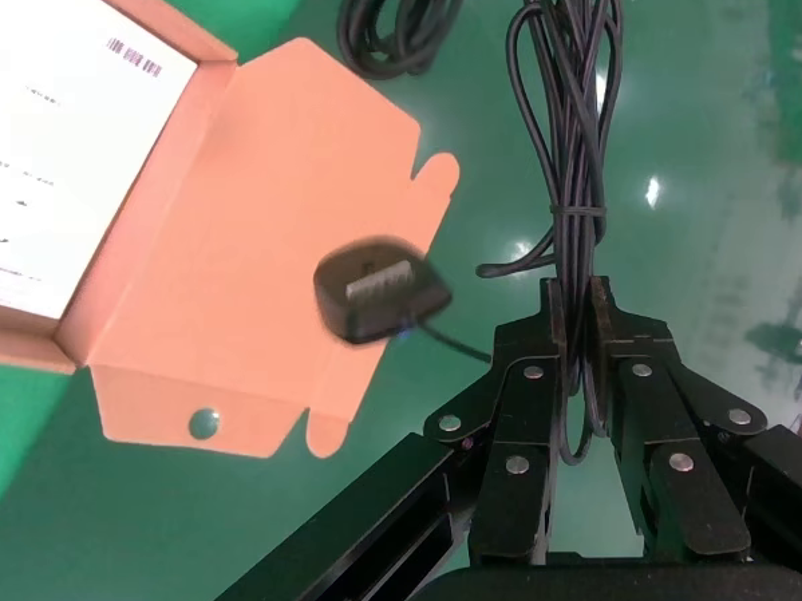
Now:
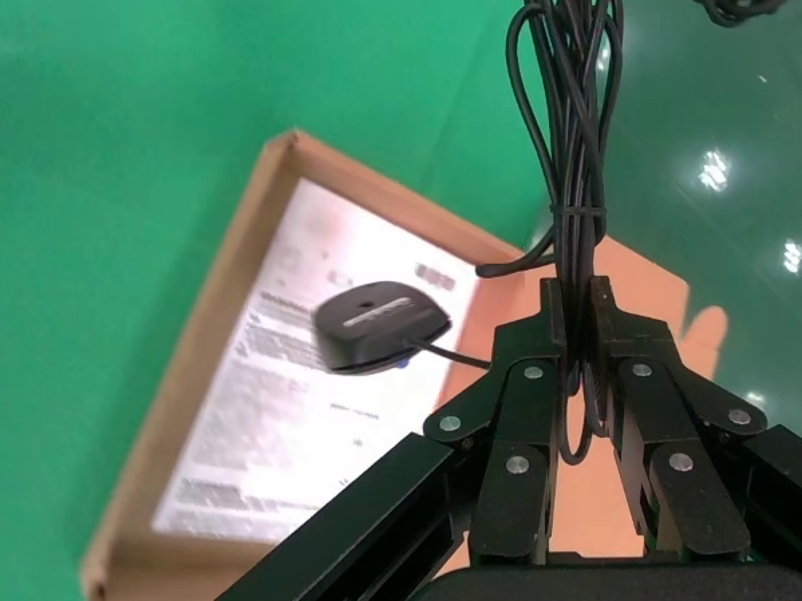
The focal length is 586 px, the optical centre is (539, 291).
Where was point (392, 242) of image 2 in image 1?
[84, 7]
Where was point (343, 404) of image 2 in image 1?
[3, 160]
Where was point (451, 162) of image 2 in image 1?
out of view
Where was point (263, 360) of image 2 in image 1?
out of view
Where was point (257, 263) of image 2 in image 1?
out of view
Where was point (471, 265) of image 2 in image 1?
[186, 58]
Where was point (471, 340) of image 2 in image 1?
[174, 131]
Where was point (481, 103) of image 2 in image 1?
out of view
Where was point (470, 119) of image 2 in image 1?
out of view
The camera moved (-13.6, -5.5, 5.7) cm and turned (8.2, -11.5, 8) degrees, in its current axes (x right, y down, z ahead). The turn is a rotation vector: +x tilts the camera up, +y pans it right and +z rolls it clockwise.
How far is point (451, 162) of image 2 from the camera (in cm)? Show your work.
In image 1: out of view, so can't triangulate
Depth ≈ 43.0 cm
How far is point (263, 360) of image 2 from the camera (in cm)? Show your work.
In image 1: out of view, so can't triangulate
Depth ≈ 33.8 cm
